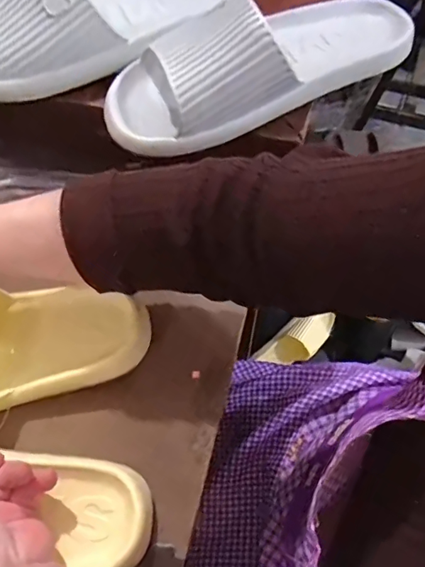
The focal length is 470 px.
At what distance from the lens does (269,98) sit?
397 millimetres

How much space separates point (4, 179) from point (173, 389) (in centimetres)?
25.6

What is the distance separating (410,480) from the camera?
24.3 cm

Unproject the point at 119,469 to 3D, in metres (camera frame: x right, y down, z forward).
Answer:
(-0.066, 0.133, 0.322)

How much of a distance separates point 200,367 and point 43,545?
0.567ft

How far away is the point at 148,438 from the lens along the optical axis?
13.88 inches

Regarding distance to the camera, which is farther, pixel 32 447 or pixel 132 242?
pixel 32 447

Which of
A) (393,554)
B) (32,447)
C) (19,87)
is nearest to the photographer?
(393,554)

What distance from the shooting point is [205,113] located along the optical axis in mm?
387

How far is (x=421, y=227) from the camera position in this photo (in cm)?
21.3

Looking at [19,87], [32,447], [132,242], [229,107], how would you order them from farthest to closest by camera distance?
[19,87]
[229,107]
[32,447]
[132,242]

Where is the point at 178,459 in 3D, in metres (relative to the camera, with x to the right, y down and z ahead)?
(-0.025, 0.133, 0.343)

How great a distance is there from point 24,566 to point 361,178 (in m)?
0.276

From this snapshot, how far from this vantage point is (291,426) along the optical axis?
532 mm

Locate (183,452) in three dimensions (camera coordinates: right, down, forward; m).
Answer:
(-0.022, 0.128, 0.344)

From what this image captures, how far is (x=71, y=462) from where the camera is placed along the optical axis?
322 mm

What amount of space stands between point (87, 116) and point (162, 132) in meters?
0.076

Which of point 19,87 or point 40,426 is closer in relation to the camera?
point 40,426

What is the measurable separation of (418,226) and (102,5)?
15.36 inches

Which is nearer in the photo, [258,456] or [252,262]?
[252,262]

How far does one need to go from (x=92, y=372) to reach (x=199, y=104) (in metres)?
0.220

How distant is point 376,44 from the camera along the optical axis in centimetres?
44.8

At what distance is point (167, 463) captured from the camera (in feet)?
1.126
